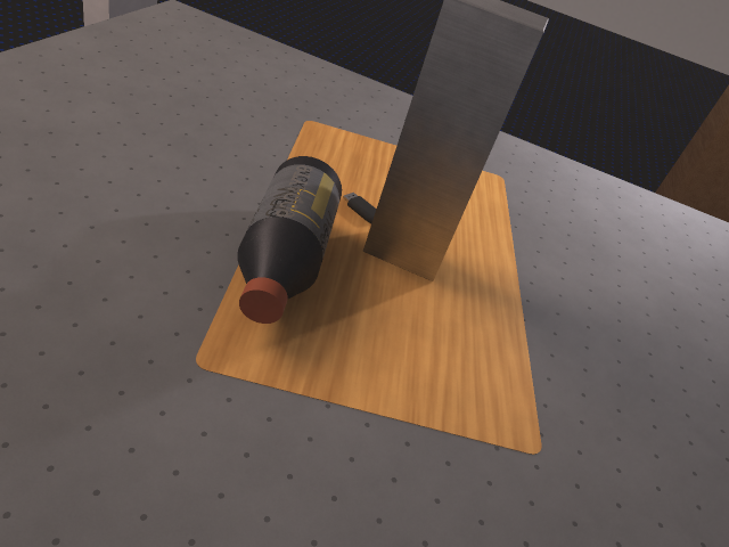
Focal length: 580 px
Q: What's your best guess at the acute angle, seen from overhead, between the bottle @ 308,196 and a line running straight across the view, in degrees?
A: 83
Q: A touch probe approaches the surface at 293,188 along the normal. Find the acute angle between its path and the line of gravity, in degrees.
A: 12
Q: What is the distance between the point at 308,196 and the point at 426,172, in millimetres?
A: 92
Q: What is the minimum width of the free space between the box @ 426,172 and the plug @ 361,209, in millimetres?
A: 8
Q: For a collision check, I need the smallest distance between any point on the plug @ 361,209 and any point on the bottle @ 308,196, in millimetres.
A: 34
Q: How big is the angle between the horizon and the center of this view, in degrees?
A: 39
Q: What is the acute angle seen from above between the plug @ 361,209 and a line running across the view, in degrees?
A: 46
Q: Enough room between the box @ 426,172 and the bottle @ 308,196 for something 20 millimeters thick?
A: Yep.
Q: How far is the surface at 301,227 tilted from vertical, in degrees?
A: 71
